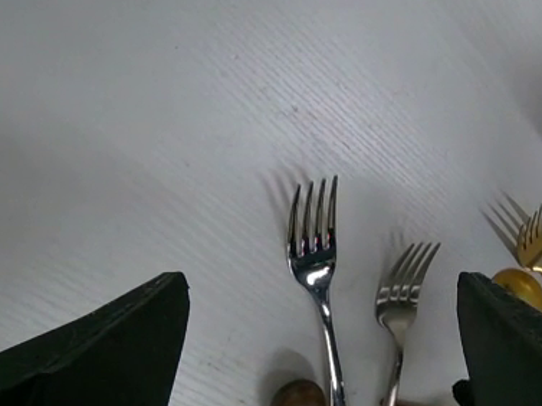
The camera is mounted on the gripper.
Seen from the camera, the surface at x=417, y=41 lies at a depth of 278 mm.
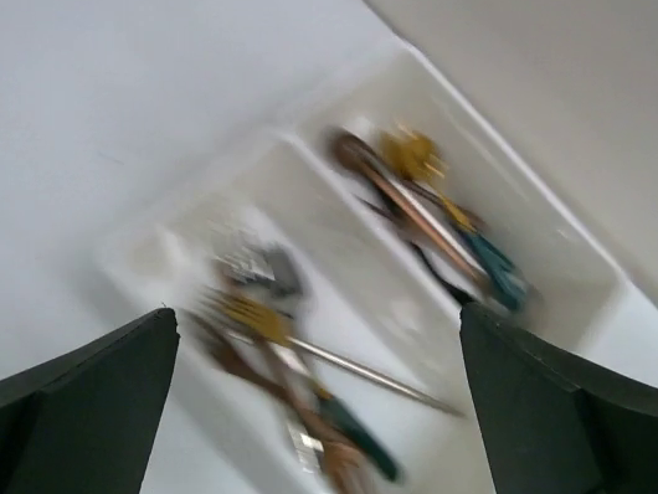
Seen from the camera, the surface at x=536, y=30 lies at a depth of 414 mm.
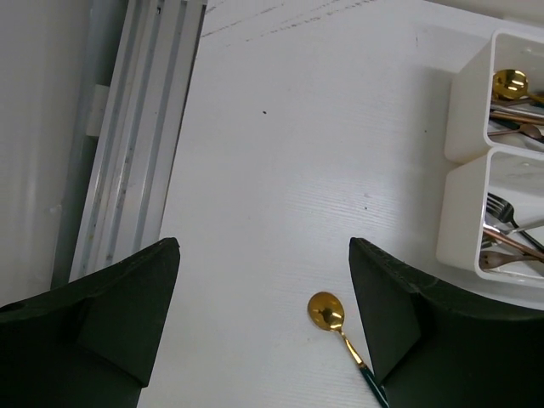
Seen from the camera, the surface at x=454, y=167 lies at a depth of 449 mm.
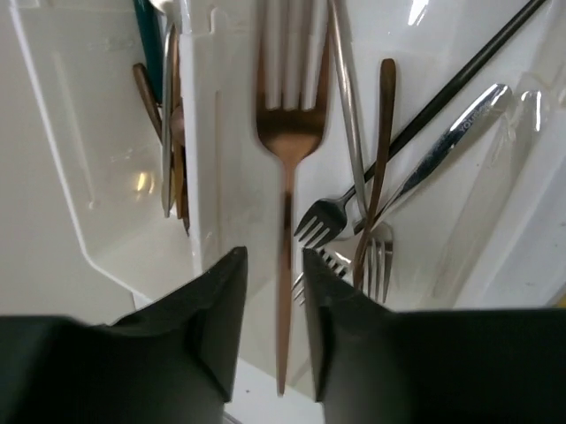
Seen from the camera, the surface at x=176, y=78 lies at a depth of 261 mm.
